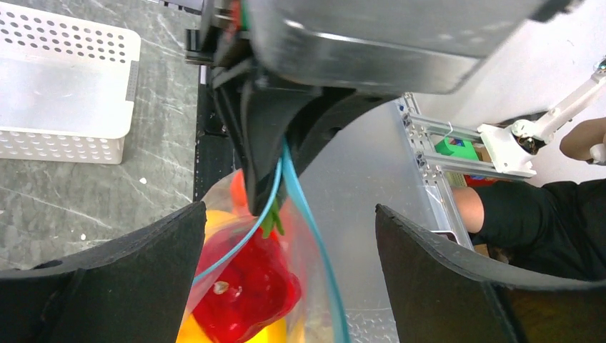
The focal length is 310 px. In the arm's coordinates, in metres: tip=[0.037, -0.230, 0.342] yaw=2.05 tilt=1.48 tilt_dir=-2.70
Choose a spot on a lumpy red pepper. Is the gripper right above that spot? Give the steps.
Lumpy red pepper: at (253, 296)
Going straight down, the gripper lands at: (259, 245)
Error right in the image: about 0.003 m
Error up in the image: about -0.027 m
Image right, in the arm's axes = (cos(yaw), sin(yaw)) = (cos(2.05), sin(2.05)) = (-0.461, 0.887)
Image up, in the arm's axes = (-sin(yaw), cos(yaw)) = (-0.887, -0.461)
Move = error right * image right + error up * image up = 0.003 * (-0.461, 0.887) + (-0.027) * (-0.887, -0.461) = (0.023, 0.015) m
Target = tip + move = (0.037, -0.230) + (0.023, 0.015) = (0.060, -0.215) m
Length of the move = sqrt(0.023^2 + 0.015^2) = 0.027 m
Lined up (within 0.02 m)? 0.027 >= 0.02, so no
